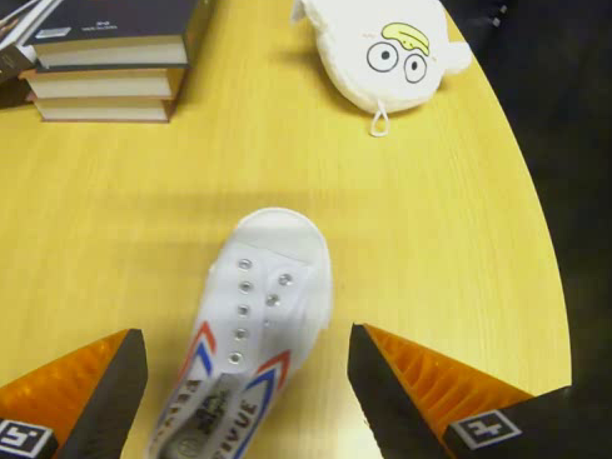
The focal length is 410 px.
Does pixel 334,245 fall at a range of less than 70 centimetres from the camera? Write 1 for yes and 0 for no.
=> 1
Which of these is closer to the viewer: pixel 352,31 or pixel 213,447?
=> pixel 213,447
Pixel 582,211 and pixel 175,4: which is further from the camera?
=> pixel 582,211
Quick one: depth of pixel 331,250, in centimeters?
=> 33.3
